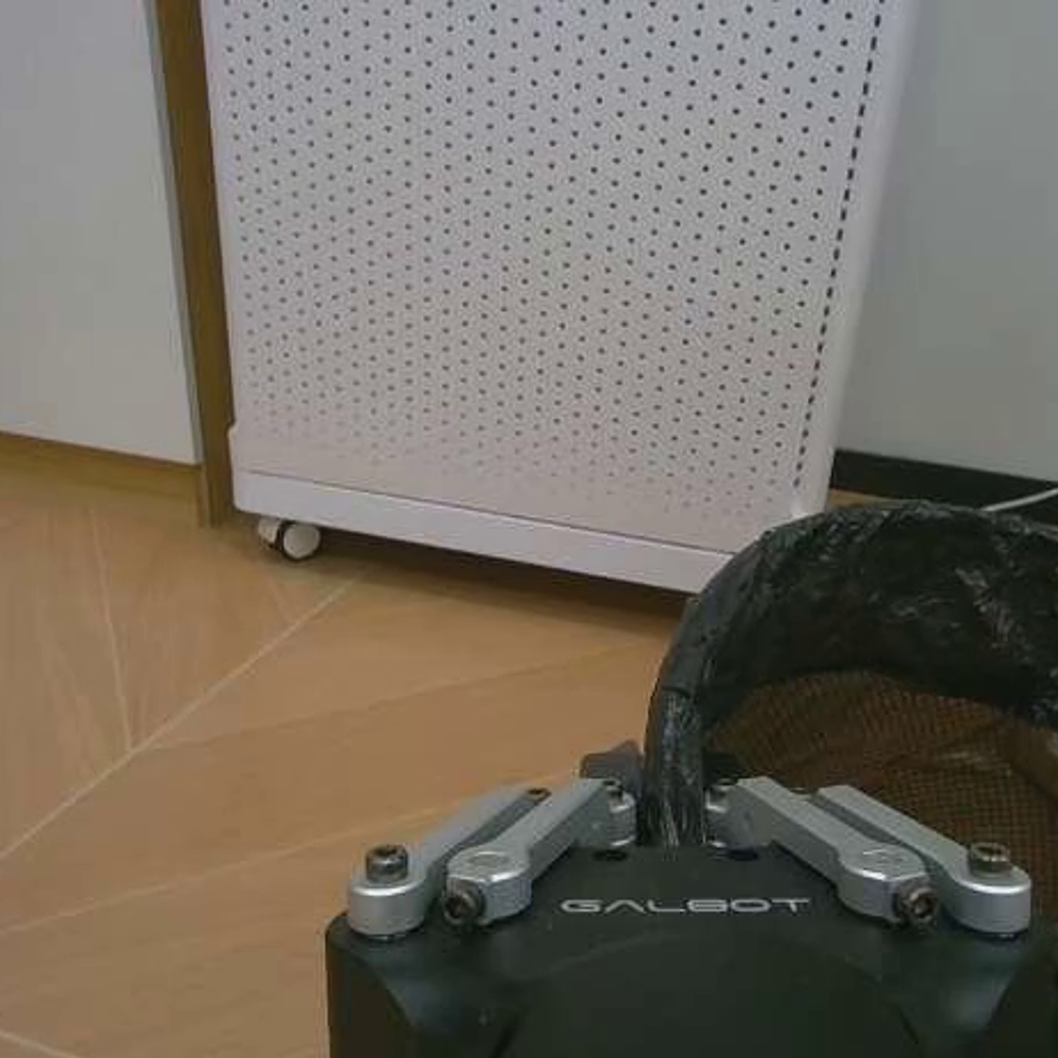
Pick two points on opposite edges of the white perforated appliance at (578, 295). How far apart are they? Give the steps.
True span ≈ 53.7 cm
Opposite edges: (227, 295), (859, 295)
Span in pixels = 859 - 227 = 632 px
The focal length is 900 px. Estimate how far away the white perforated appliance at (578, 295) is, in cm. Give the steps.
Distance = focal length × true span / span in pixels = 900 × 53.7 / 632 = 76.5 cm
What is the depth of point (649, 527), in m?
0.776
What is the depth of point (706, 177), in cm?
66.1
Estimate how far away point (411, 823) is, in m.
0.581
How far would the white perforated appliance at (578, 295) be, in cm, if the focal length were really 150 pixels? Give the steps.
Distance = focal length × true span / span in pixels = 150 × 53.7 / 632 = 12.7 cm
